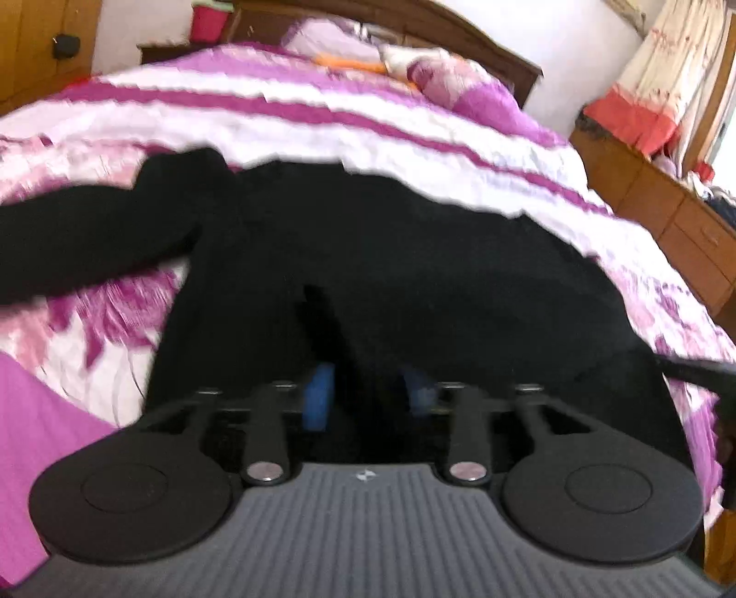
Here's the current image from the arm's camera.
From where this photo was taken, how far away is pixel (x=386, y=153)? (Unit: centimetres) Answer in a sentence.
=> Its depth is about 43.5 centimeters.
In three-dimensional space, how far apart are pixel (x=478, y=179) and pixel (x=227, y=211)? (Unit: centimetres) Tell me briefly.
=> 37.5 centimeters or so.
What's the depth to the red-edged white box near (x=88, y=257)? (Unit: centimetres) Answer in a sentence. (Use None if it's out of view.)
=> None
Is the separation between the black long-sleeved garment near (x=391, y=258) and the camera under 20 centimeters? Return a boolean. (Use None if it's out of view.)
=> False
